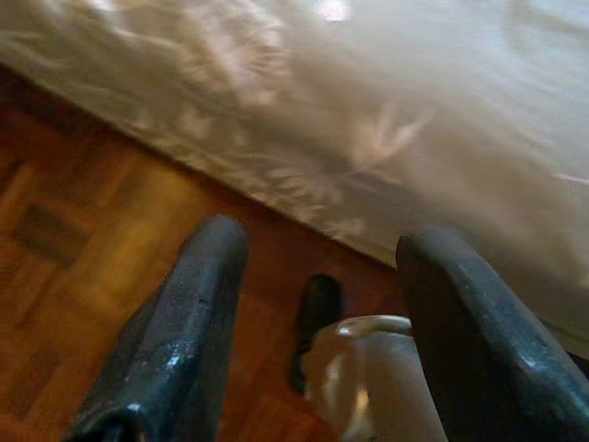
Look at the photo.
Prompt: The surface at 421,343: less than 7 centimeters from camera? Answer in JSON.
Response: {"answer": false}

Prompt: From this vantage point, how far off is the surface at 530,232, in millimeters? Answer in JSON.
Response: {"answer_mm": 258}

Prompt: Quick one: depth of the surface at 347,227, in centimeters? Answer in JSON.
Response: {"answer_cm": 41.3}

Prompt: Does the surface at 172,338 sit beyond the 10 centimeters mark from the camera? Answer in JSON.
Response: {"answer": false}

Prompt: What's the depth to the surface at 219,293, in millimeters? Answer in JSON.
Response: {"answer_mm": 68}

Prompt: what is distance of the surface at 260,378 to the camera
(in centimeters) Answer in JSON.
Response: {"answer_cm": 66.7}

